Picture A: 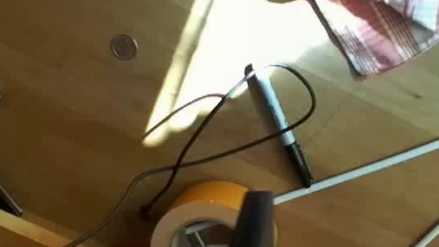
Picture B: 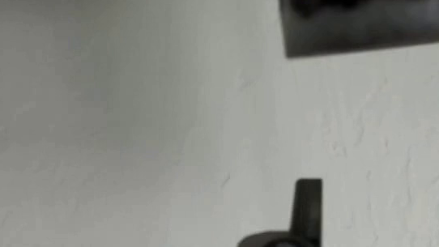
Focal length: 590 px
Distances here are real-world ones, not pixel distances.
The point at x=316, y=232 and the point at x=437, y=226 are 19.1 centimetres apart.
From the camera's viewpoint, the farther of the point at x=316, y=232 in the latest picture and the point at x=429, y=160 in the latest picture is the point at x=429, y=160 in the latest picture.
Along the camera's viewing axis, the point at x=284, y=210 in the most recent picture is 28.5 centimetres out.
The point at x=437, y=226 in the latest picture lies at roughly 29.5 centimetres from the camera.
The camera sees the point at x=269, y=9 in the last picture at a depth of 28.0 centimetres.
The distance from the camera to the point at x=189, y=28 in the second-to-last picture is 57.1 centimetres.
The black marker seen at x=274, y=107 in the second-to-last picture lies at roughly 56.9 centimetres from the camera.
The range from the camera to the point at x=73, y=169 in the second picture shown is 27.2 centimetres.
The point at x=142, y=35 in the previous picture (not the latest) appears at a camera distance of 58.4 centimetres.
